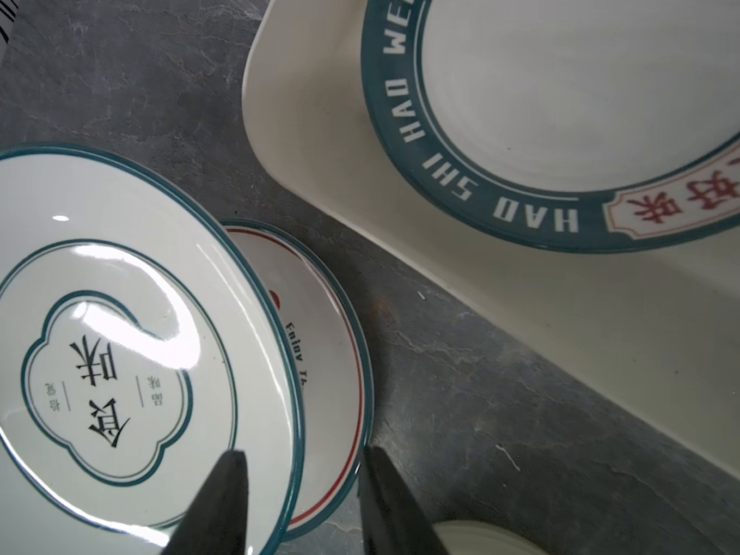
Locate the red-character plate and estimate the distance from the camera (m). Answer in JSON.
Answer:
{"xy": [328, 363], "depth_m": 0.231}

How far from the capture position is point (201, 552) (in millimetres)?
60

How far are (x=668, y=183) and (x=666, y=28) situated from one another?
0.063 meters

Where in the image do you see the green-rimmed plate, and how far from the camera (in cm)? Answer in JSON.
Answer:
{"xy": [582, 74], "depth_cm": 18.5}

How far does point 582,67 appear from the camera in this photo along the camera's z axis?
186 mm

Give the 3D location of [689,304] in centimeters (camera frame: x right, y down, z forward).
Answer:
(13.9, 1.0, 19.5)

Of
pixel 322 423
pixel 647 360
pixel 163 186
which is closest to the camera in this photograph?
pixel 163 186

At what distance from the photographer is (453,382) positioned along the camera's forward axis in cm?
22.6

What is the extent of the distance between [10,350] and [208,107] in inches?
7.81

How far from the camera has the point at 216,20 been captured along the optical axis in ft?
0.833

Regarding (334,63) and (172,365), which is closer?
(172,365)

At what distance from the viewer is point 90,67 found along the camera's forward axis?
28.7 centimetres

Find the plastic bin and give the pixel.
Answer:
(582, 329)

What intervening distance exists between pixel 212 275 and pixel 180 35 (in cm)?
25.1

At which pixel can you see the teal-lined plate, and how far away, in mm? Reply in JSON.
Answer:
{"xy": [106, 363], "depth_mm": 146}

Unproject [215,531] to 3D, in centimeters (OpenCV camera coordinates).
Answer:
(-2.8, 4.3, 6.4)

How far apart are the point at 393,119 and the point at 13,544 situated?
27.4cm

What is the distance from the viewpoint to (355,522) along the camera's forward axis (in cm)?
24.3

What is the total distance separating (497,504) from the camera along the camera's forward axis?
22.3cm

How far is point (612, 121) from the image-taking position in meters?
0.181

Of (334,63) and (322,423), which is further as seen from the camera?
(322,423)
